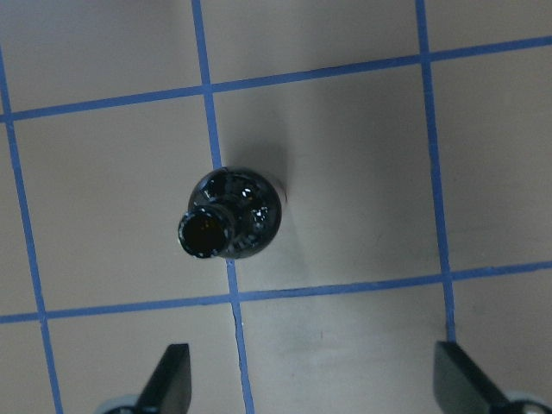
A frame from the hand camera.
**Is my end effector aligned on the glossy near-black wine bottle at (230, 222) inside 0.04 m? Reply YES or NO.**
NO

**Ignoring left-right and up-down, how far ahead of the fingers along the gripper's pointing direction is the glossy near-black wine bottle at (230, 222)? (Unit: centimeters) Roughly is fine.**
about 6 cm

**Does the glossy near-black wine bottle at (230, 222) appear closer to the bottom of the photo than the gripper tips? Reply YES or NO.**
NO

